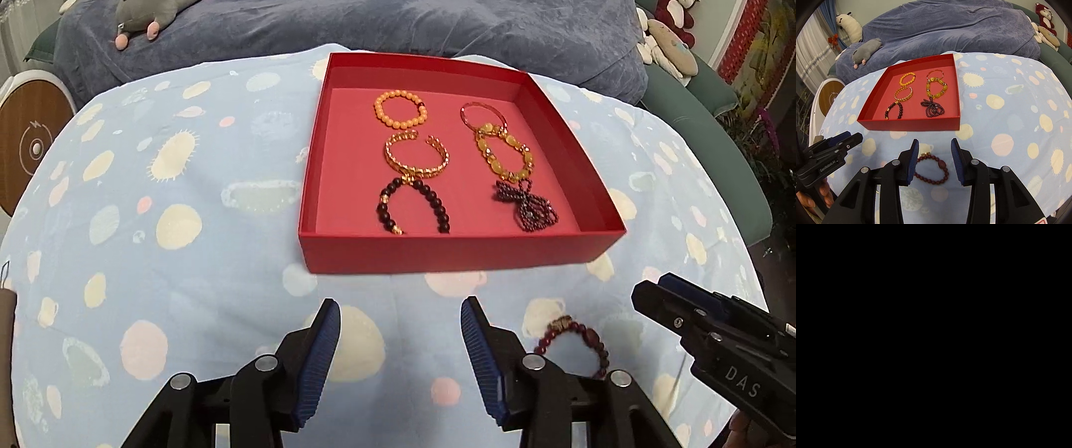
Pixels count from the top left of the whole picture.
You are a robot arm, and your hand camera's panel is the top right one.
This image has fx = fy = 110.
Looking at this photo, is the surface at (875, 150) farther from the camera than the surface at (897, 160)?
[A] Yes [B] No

[A]

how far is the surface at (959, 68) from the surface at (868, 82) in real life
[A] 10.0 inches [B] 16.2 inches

[B]

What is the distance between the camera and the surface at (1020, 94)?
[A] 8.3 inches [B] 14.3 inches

[A]

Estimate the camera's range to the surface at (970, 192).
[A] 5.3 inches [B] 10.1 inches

[A]

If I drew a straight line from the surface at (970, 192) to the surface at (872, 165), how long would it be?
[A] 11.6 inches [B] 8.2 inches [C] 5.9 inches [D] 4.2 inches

[B]

